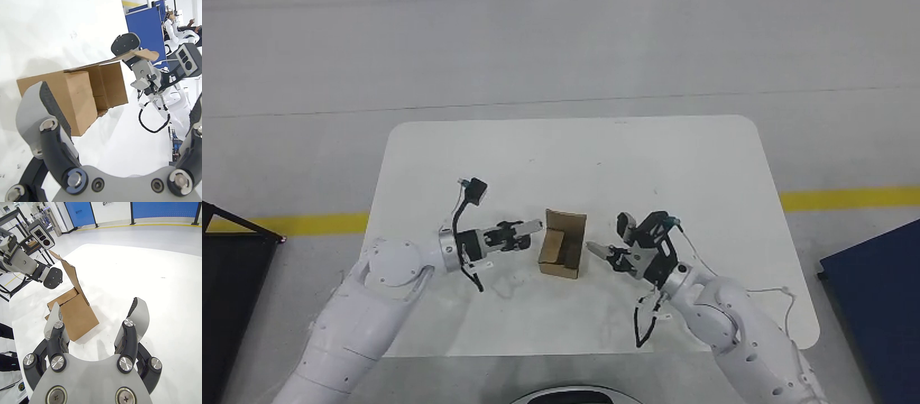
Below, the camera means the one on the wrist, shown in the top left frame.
### depth from camera for the spot at pixel (60, 0)
Give it in centimetres. No need to be exact. Return JSON.
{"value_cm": 27}

### depth from camera for the spot at pixel (69, 153)
Give it in centimetres. No need to be exact. Return JSON.
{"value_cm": 8}

### depth from camera for the spot at pixel (126, 80)
Give it in centimetres. No need to be exact. Return JSON.
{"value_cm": 55}

### depth from camera for the spot at pixel (129, 29)
Give it in centimetres. No need to be exact. Return JSON.
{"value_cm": 105}

### depth from camera for the spot at pixel (26, 4)
Give it in centimetres. No need to be exact. Return JSON.
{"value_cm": 21}

### depth from camera for the spot at pixel (140, 12)
Give it in centimetres. No need to be exact. Return JSON.
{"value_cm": 95}

### Estimate the distance that separates the spot at pixel (60, 0) and the spot at pixel (126, 80). Give it in centimetres. No need to be exact. Return JSON.
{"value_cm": 35}

### Estimate the camera's range to the spot at pixel (198, 40). Give it in centimetres. No need to be exact. Return JSON.
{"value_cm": 189}

